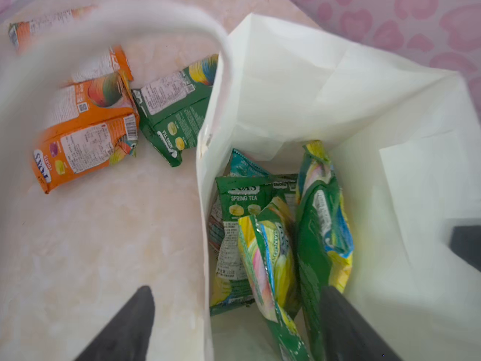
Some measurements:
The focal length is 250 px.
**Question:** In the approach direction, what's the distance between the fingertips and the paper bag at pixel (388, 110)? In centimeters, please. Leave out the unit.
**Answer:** 10.0

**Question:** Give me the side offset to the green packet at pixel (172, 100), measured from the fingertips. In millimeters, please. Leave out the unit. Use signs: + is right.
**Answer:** -93

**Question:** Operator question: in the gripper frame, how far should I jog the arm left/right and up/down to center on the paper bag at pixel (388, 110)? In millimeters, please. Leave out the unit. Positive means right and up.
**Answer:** [102, 40]

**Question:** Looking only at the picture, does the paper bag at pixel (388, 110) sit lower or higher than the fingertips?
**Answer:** higher

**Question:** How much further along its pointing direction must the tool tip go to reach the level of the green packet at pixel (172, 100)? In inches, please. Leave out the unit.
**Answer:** 11.5

